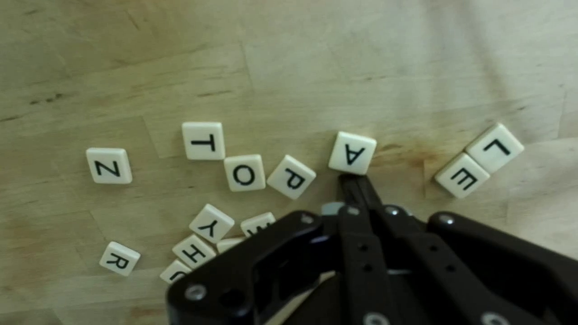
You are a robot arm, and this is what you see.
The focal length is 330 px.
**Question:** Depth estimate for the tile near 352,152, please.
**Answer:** 0.160 m.

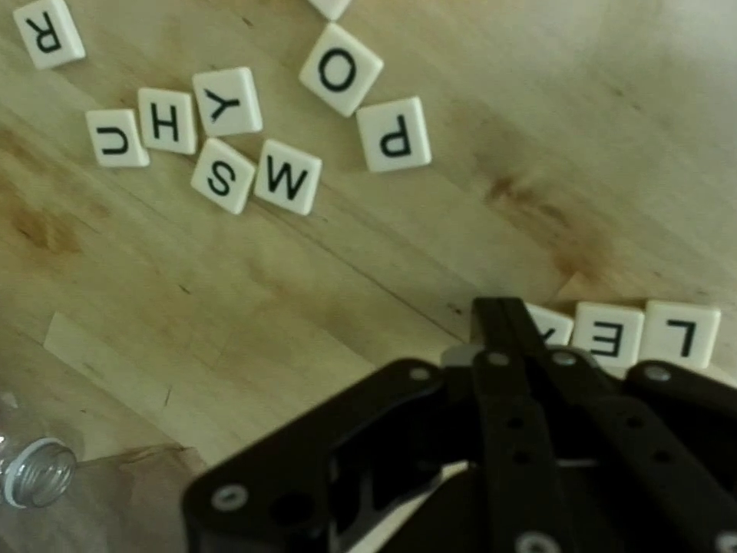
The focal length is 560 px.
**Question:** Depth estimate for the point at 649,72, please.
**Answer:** 0.137 m.

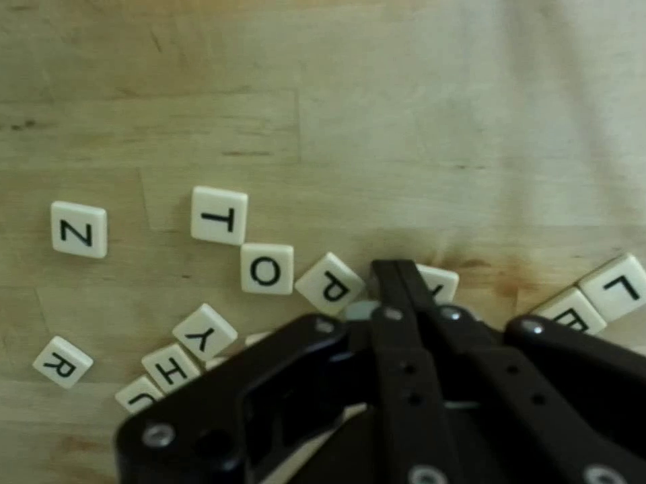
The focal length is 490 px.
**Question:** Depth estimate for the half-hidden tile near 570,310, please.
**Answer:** 0.175 m.

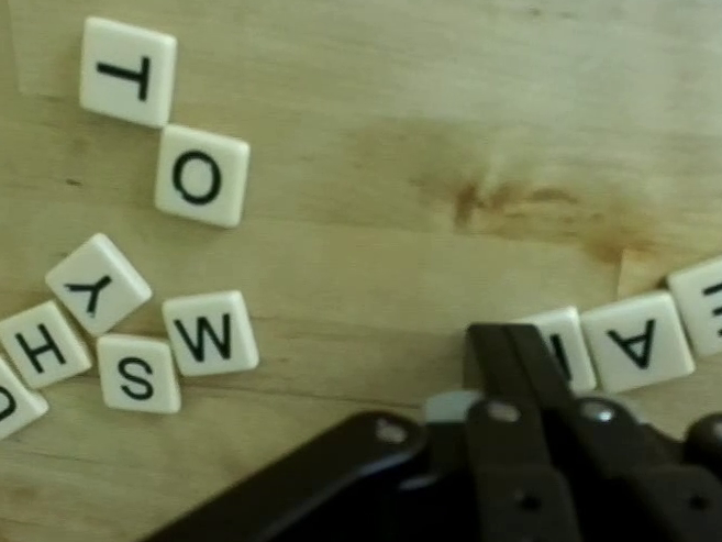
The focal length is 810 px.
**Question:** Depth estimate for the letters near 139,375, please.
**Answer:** 0.190 m.

